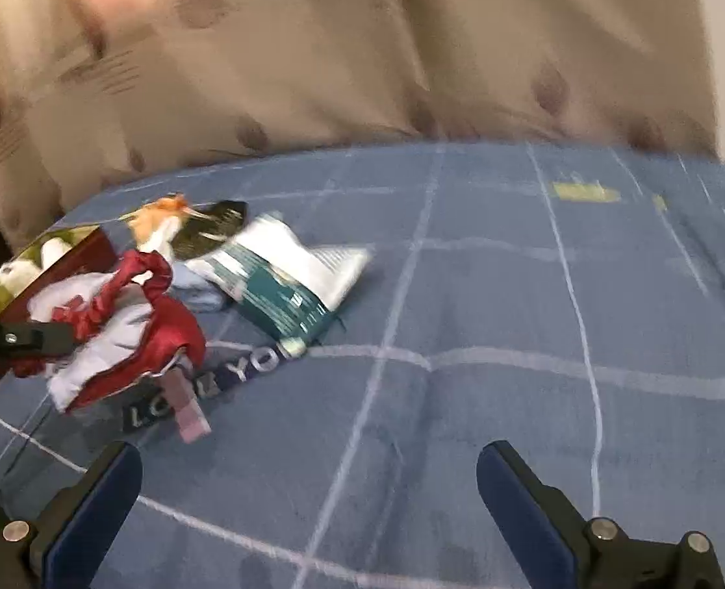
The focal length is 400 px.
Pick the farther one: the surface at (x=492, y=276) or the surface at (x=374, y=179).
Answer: Looks like the surface at (x=374, y=179).
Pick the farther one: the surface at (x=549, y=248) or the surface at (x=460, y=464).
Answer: Looks like the surface at (x=549, y=248).
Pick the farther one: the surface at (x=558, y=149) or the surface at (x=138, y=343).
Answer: Looks like the surface at (x=558, y=149).
